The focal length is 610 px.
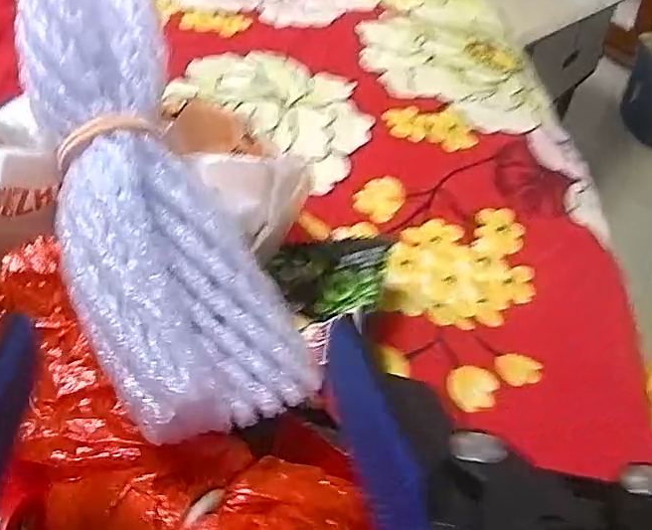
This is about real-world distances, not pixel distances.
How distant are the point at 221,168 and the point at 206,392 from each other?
7.4 centimetres

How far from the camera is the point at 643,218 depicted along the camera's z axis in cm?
132.1

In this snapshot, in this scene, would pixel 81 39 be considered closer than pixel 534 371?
Yes

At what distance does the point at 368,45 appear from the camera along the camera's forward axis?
1.155 feet

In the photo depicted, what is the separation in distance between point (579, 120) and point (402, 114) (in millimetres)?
1472

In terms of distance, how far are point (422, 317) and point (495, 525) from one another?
149 millimetres

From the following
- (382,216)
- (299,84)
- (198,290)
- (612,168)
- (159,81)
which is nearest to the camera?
(198,290)

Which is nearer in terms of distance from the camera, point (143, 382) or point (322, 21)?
point (143, 382)

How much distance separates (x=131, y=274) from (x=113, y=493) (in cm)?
5.0

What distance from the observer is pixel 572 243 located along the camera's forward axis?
0.873 ft

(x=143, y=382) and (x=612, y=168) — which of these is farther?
(x=612, y=168)

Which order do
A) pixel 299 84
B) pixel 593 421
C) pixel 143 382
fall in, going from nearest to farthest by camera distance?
1. pixel 143 382
2. pixel 593 421
3. pixel 299 84

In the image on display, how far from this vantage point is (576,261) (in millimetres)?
259

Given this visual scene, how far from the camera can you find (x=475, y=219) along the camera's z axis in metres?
0.265

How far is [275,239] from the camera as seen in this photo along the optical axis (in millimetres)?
188

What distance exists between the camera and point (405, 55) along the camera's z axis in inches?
13.81

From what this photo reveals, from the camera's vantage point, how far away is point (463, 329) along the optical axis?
218 mm

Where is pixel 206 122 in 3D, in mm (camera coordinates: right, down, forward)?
(-37, -44, 182)

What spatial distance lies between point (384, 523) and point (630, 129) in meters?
1.775

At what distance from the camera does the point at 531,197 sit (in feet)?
0.911

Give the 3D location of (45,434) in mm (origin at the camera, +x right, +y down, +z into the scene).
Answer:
(-65, 43, 132)

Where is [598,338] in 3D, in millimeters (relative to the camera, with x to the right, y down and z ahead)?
(112, 32, 230)

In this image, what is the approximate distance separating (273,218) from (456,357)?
0.083 m
